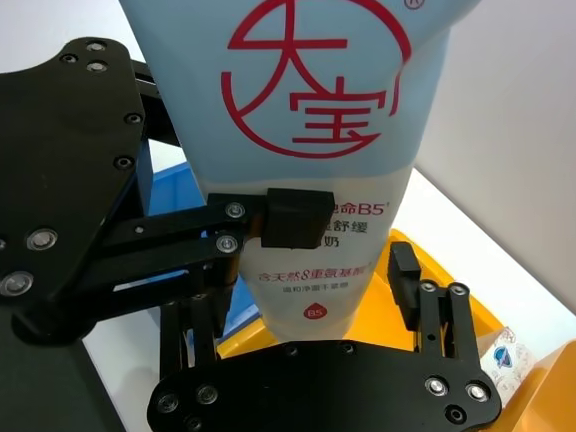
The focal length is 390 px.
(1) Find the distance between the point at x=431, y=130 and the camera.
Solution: about 57.2 centimeters
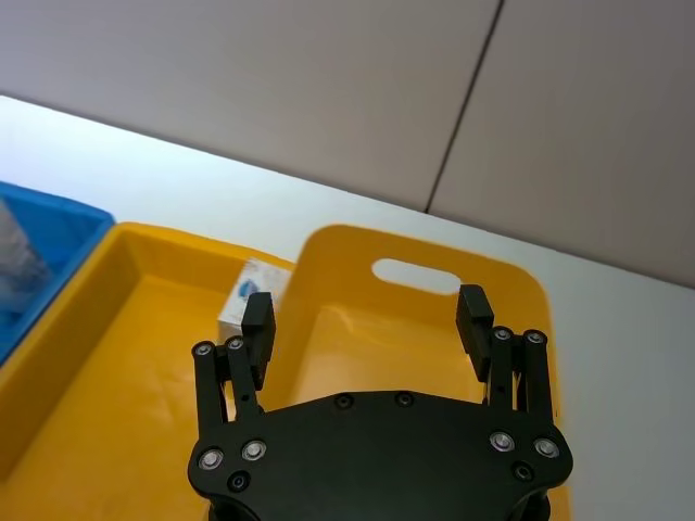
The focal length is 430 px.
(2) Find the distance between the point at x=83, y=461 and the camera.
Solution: about 32.4 centimeters
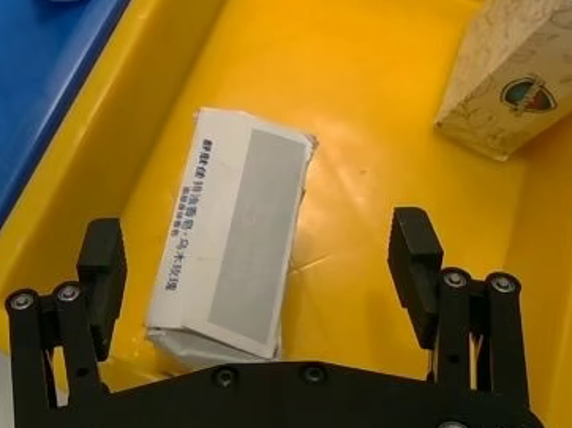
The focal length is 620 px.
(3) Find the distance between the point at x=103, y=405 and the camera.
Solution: about 11.4 centimeters
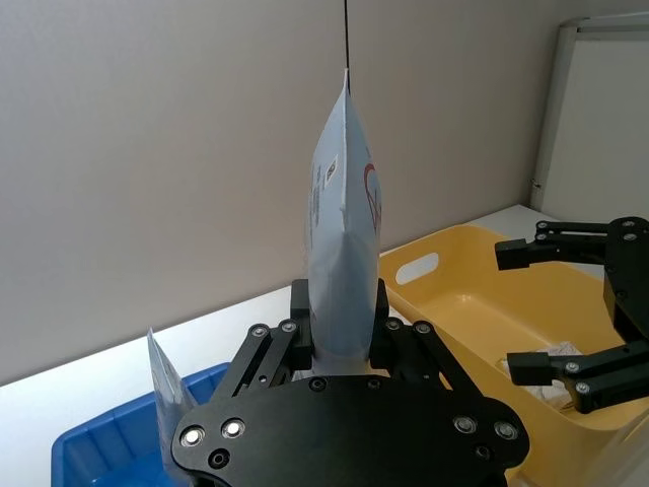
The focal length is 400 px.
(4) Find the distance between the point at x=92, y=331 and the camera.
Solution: about 53.4 centimeters
